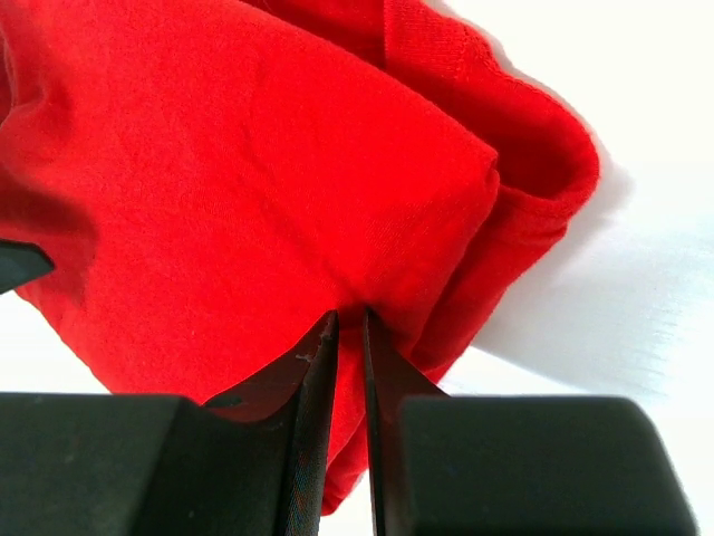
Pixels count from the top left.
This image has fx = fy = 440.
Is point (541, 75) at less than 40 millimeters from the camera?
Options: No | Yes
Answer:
No
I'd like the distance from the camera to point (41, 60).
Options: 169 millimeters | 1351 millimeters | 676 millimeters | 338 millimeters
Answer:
169 millimeters
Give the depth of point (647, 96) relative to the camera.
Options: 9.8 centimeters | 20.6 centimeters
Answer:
9.8 centimeters
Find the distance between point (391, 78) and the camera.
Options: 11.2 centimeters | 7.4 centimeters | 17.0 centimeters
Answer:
11.2 centimeters
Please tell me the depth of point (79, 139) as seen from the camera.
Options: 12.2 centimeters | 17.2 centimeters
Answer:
17.2 centimeters
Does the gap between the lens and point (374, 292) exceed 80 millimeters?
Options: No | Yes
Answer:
Yes
